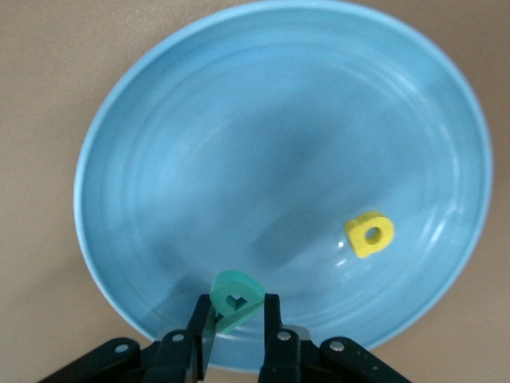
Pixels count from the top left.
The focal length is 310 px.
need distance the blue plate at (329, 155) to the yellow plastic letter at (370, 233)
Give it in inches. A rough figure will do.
Around 2in.
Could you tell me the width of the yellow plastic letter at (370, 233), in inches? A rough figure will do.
My estimate is 1in.
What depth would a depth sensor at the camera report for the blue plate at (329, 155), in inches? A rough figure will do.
Somewhere near 6in.
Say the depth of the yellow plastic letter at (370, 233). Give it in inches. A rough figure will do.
About 7in from the camera.
